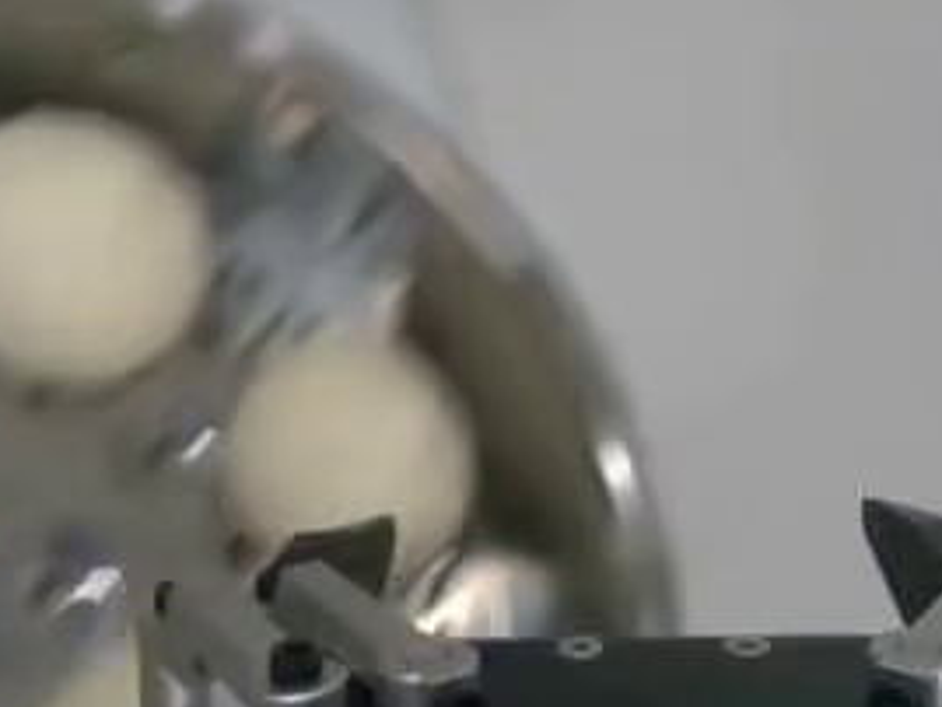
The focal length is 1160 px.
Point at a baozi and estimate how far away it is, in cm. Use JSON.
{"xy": [61, 243], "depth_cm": 29.7}
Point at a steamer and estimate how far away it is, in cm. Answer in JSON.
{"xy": [509, 358], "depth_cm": 37.2}
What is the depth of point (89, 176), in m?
0.307
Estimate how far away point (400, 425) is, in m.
0.339
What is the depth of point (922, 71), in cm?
49.2
